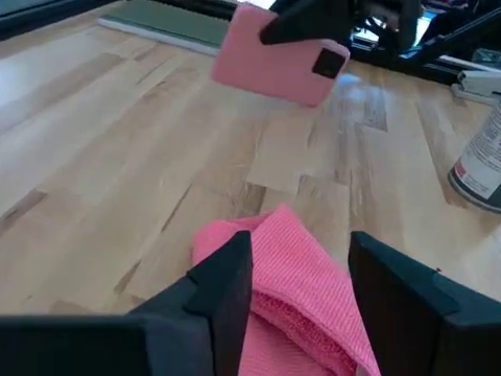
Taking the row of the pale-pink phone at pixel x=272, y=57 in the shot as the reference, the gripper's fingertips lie below it.
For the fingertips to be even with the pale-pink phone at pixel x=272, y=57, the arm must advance 24 cm.
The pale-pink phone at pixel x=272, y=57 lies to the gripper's left.
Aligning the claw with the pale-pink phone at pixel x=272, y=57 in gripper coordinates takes 1 cm left and 6 cm up.
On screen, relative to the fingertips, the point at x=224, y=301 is lower.
